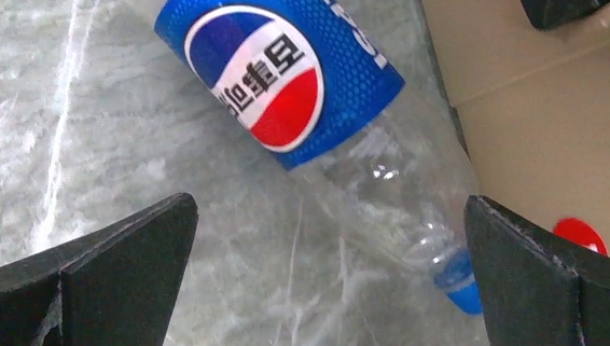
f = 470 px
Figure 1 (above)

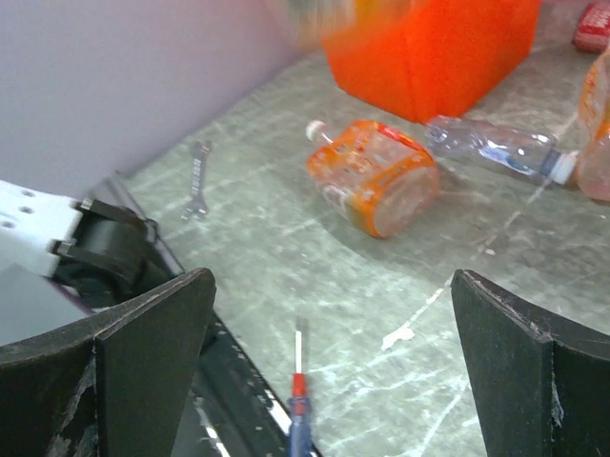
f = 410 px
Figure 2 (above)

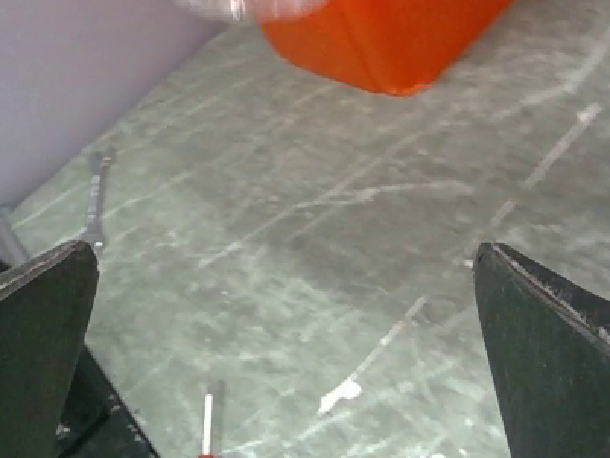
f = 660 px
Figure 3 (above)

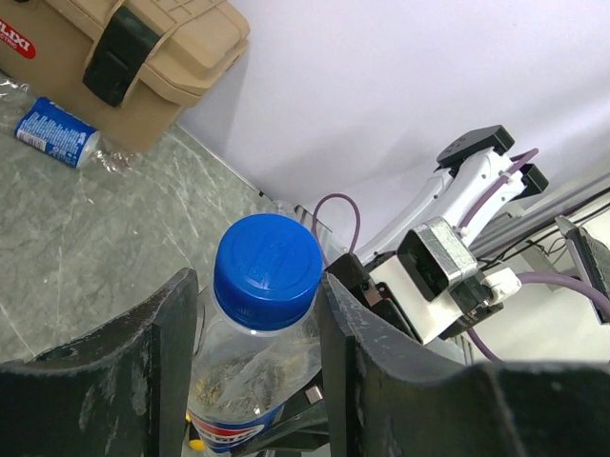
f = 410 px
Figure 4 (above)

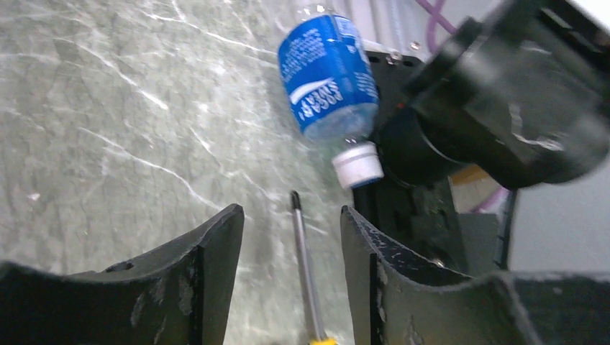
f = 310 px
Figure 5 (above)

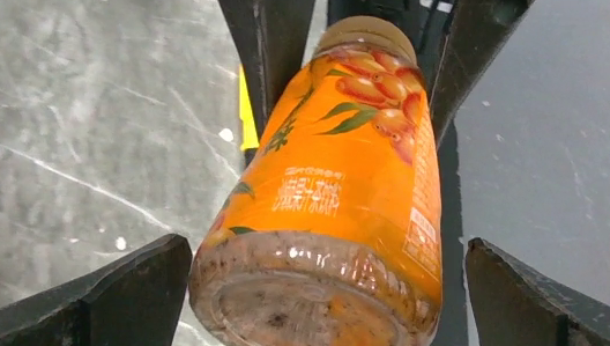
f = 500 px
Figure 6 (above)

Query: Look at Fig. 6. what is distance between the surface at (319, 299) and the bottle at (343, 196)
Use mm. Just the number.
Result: 23
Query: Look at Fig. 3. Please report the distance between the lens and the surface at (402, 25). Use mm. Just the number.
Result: 568
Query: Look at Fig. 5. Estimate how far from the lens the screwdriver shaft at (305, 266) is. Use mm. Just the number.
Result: 214
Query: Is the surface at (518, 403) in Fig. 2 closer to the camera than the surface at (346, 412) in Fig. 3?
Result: yes
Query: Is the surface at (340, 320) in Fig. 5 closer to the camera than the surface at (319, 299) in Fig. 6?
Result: no
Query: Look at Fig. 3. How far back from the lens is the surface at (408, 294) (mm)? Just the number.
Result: 492
